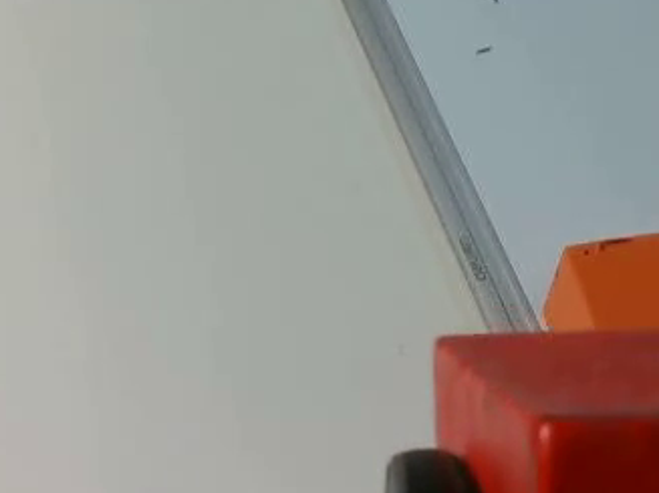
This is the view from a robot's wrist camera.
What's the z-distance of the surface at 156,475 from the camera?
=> 17.9 in
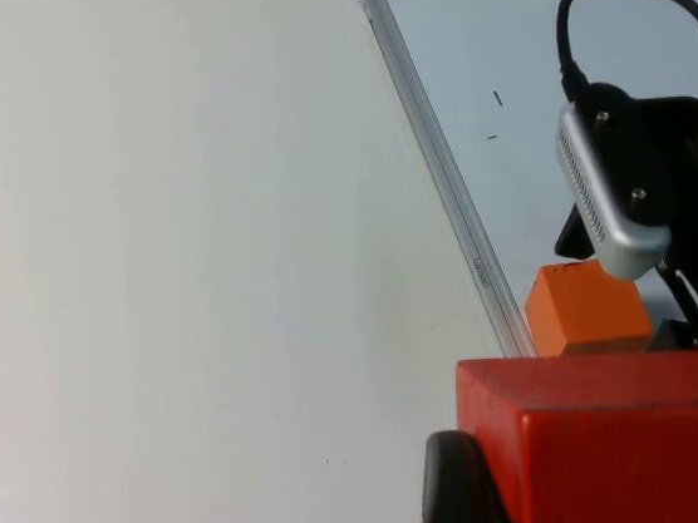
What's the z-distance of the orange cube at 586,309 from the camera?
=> 16.5 in
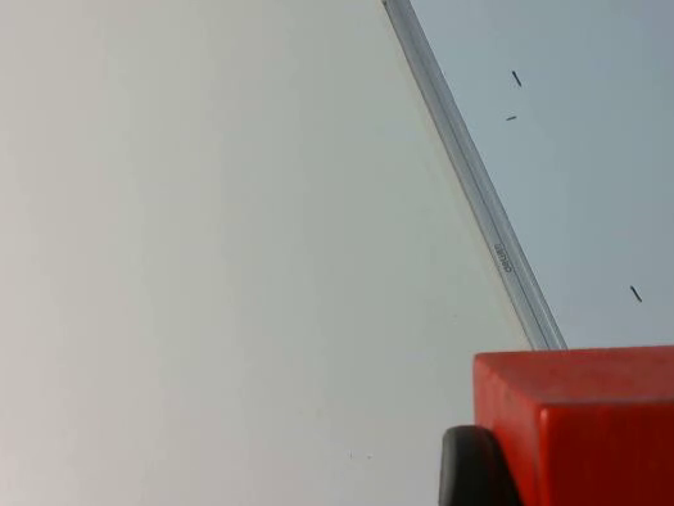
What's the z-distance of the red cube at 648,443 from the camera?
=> 3.4 in
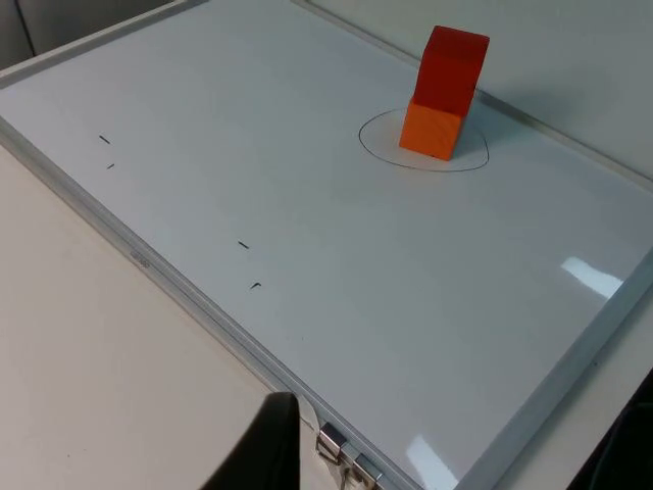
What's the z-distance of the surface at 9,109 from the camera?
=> 23.8 in
